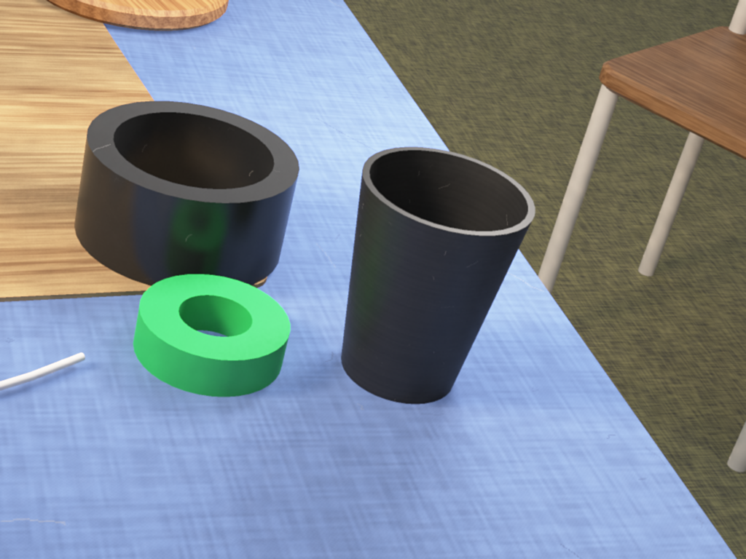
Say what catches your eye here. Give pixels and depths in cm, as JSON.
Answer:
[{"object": "cup", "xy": [426, 268], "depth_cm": 57.8}]

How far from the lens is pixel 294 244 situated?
720 millimetres

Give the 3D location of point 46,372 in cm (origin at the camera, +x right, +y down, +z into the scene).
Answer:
(-13.2, 3.7, 57.6)

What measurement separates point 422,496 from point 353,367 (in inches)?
3.07

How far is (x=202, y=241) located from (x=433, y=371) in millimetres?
120

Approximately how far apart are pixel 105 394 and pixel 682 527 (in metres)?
0.244

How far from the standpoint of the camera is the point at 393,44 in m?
3.182

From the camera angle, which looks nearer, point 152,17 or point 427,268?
point 427,268

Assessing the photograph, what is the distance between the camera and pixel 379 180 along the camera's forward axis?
61.7 centimetres

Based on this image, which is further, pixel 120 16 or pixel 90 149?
pixel 120 16

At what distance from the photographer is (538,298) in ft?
2.392

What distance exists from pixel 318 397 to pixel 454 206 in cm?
10.5

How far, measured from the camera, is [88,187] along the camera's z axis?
0.655 metres

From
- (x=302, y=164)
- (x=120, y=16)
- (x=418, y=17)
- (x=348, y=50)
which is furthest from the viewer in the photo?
(x=418, y=17)

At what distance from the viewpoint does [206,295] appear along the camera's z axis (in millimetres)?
626

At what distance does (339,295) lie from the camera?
0.687 meters

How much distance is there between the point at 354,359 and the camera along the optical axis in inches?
24.53

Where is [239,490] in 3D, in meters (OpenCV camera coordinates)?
(-0.051, 0.081, 0.549)
